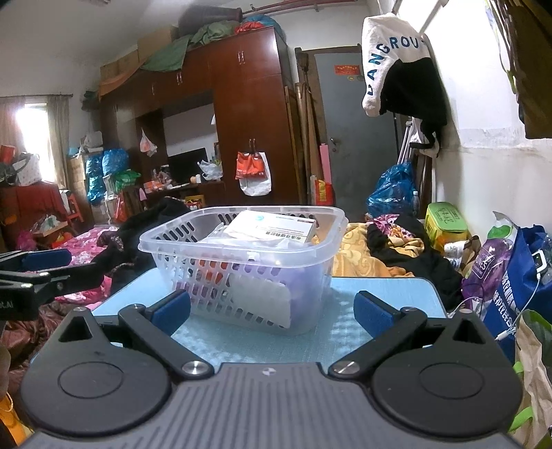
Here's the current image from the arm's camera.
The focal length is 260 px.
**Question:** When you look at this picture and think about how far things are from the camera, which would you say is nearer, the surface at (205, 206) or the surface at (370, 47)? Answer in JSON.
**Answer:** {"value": "surface at (370, 47)"}

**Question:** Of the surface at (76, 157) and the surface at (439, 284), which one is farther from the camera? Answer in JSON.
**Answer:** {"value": "surface at (76, 157)"}

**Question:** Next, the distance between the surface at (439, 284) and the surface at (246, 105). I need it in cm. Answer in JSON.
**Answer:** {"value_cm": 237}

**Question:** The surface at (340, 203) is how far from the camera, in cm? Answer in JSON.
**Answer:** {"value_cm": 278}

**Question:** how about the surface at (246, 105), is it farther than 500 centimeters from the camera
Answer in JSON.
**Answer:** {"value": false}

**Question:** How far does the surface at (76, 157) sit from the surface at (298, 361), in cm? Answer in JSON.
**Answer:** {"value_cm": 392}

